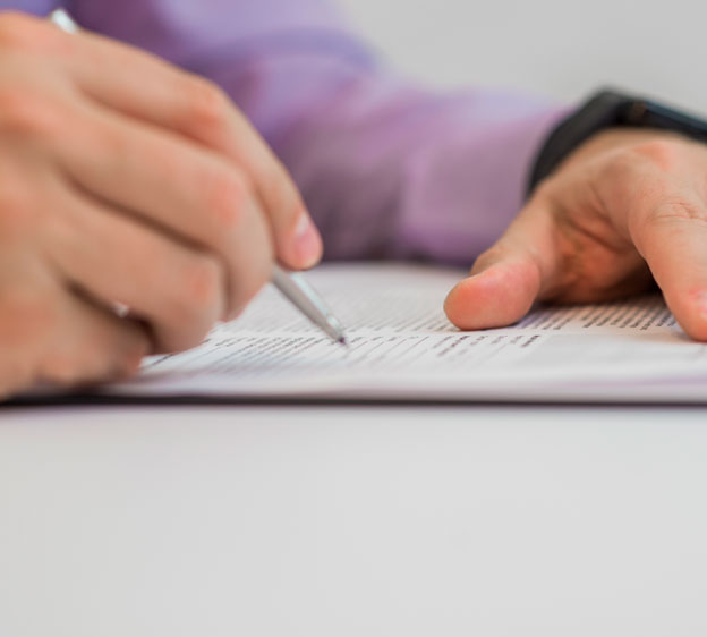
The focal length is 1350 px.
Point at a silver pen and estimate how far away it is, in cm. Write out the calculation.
Position in the image: (279, 277)
Endpoints: (54, 11), (345, 342)
Apparent size = sqrt((345 - 54)^2 + (342 - 11)^2) = 441 px
Actual size ≈ 11.5 cm
Depth = focal length * actual size / apparent size = 1350 * 11.5 / 441 = 35.2 cm
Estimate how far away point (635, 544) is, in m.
0.267
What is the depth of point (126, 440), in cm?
31.5
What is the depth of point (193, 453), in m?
0.306
